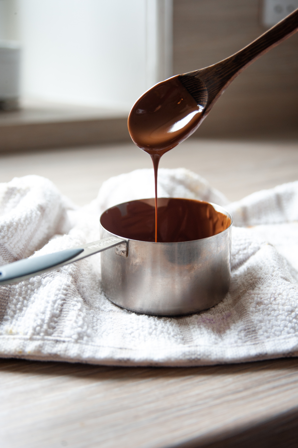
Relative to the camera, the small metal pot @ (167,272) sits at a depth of 380 millimetres.
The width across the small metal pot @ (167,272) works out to 76 millimetres.
